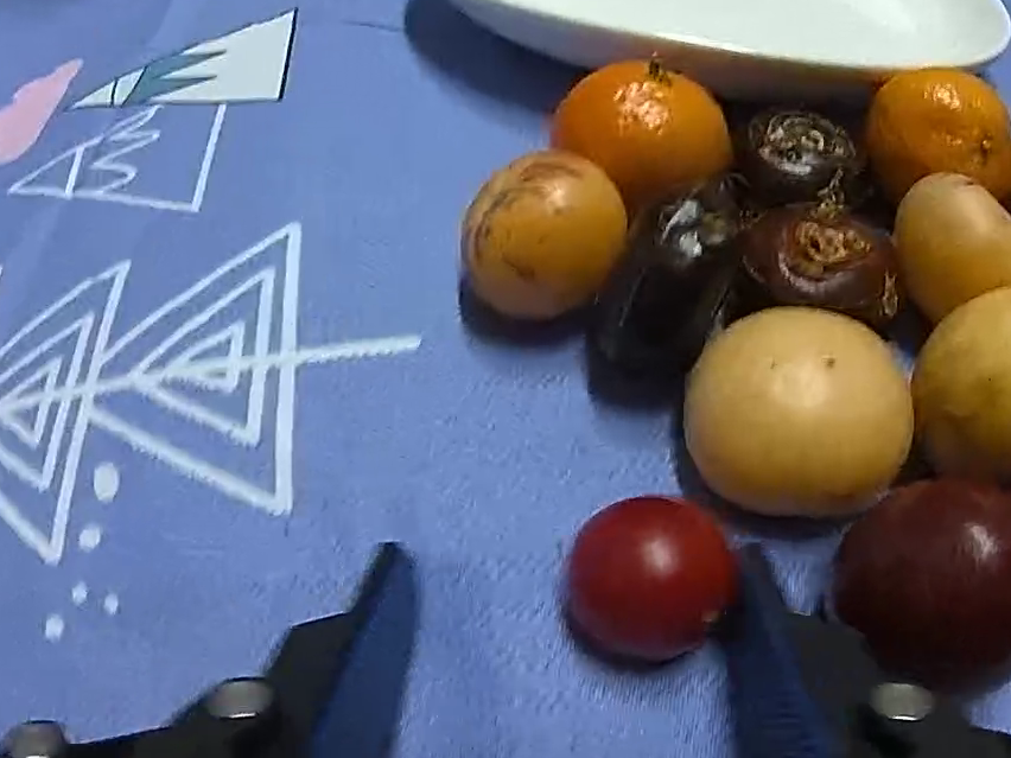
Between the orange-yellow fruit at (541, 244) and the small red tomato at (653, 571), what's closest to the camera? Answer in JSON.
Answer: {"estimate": "small red tomato"}
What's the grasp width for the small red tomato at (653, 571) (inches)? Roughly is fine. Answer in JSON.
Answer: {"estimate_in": 1}
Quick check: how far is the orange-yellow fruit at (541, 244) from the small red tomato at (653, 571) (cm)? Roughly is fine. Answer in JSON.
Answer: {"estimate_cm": 7}
